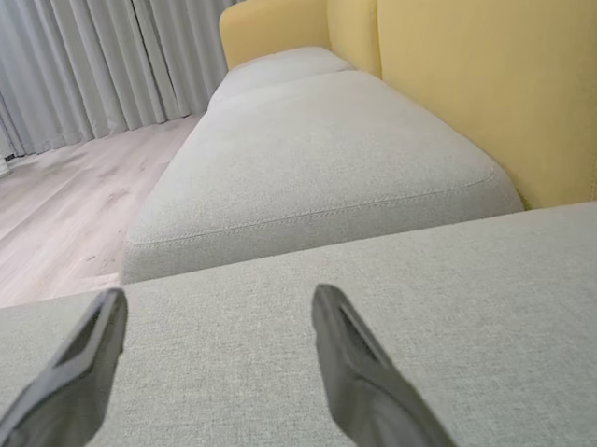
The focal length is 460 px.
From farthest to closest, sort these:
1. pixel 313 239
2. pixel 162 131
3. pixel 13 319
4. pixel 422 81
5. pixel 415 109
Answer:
pixel 162 131
pixel 422 81
pixel 415 109
pixel 313 239
pixel 13 319

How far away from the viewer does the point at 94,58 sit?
3.390 m

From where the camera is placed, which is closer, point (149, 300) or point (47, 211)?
point (149, 300)

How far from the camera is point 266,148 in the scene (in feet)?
2.667

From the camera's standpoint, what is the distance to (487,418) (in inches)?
9.16

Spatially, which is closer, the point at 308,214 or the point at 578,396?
the point at 578,396

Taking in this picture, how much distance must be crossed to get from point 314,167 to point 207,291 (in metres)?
0.354

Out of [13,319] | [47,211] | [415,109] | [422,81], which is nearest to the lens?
[13,319]

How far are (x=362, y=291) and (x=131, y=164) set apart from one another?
7.862 feet

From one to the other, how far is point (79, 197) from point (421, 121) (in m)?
1.782

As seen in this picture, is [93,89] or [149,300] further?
[93,89]

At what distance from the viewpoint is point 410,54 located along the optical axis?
1.170 meters

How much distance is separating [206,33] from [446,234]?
3375 millimetres

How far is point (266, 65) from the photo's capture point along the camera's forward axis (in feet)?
7.264

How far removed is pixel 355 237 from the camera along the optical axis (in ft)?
2.042

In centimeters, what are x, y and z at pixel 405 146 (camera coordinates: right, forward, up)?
(15.4, 73.5, 11.2)

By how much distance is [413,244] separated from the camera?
0.424 m

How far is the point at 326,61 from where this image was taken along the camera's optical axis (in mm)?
1932

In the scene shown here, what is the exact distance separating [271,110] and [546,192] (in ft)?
2.170

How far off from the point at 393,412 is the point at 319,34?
2.785 metres

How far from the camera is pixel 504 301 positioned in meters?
0.317

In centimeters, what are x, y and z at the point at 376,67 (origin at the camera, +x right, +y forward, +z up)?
(24.1, 161.0, 50.1)

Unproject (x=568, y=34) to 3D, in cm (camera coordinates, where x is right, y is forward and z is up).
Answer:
(27.9, 55.2, 19.7)
